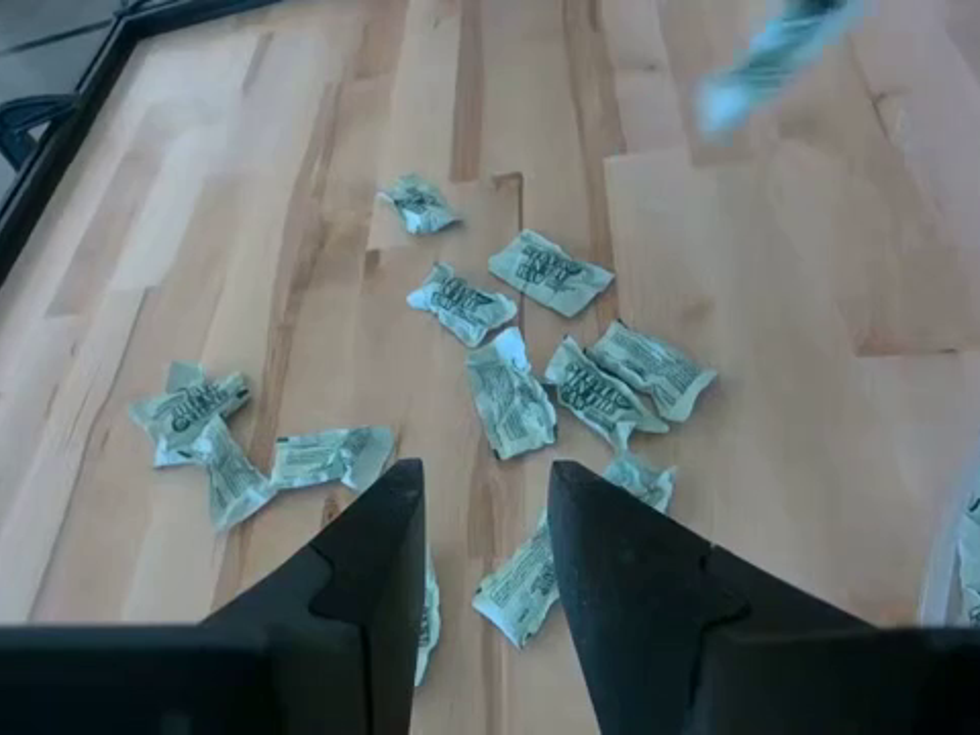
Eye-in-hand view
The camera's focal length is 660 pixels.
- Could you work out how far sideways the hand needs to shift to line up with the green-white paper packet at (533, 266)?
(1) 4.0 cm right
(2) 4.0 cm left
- (1)
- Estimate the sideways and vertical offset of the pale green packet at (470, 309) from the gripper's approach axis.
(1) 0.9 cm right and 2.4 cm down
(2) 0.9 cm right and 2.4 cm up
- (1)
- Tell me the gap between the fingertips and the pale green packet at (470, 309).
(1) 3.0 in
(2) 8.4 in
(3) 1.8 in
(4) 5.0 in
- (2)
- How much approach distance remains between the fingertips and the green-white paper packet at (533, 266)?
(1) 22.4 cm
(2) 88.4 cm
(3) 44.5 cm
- (1)
